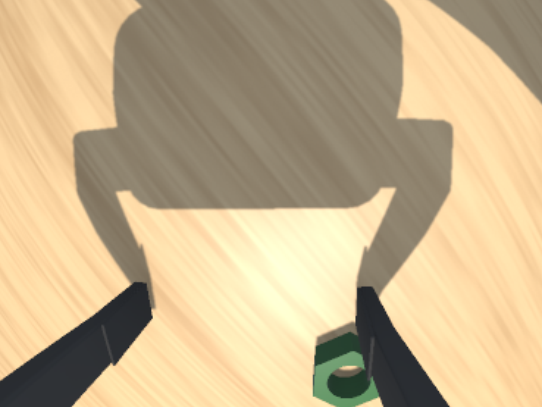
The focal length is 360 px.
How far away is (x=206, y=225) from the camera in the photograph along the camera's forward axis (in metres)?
0.126

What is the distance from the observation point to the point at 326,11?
0.353 feet

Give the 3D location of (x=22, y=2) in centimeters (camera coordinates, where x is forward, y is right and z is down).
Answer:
(11.8, -11.6, -9.0)

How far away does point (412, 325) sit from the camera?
0.410ft

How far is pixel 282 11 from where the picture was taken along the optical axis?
109mm

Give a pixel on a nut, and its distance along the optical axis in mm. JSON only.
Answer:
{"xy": [340, 385], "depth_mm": 127}

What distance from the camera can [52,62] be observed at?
12.2cm

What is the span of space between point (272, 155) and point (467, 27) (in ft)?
0.275

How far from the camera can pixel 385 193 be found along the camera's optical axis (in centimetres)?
11.7

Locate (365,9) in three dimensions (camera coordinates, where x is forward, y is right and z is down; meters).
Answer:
(0.106, 0.030, -0.066)

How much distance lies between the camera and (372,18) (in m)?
0.106

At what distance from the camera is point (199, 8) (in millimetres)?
112
